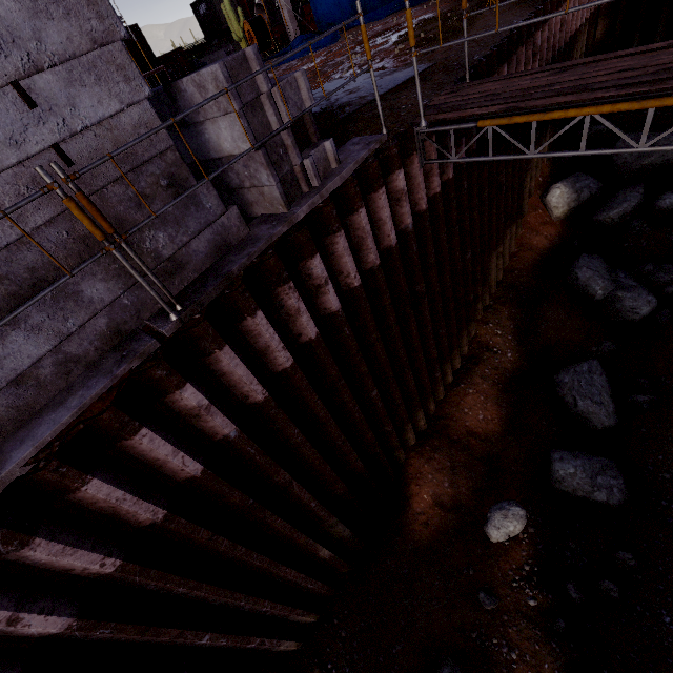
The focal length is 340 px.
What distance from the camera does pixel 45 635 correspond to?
9.34ft

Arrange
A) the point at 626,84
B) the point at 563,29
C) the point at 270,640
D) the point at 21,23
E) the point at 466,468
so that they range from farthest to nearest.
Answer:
the point at 563,29, the point at 466,468, the point at 270,640, the point at 626,84, the point at 21,23

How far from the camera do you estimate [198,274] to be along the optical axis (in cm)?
365

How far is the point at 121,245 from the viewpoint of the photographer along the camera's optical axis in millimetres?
2793

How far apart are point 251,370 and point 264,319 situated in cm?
59

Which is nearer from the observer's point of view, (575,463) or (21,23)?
(21,23)

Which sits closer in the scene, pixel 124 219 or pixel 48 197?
pixel 48 197

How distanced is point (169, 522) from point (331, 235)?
140 inches

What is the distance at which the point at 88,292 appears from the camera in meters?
2.92

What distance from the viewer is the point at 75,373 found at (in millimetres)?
3018

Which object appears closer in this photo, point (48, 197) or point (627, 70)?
point (48, 197)

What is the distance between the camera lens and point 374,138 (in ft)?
15.6

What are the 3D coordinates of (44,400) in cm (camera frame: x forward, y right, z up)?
(290, -251, -55)

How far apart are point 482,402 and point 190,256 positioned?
7613 mm

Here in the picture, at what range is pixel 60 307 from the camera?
9.16ft

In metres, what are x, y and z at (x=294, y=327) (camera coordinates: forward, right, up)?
(4.12, -0.51, 0.11)

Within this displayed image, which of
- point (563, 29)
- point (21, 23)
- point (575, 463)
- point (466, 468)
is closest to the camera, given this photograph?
point (21, 23)

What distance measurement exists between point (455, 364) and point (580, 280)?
365cm

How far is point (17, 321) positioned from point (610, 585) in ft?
30.5

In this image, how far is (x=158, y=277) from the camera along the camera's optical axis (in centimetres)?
334

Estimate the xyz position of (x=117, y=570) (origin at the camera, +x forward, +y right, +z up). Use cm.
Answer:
(307, -200, -213)

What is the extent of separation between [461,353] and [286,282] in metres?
6.95

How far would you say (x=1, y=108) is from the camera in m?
2.29
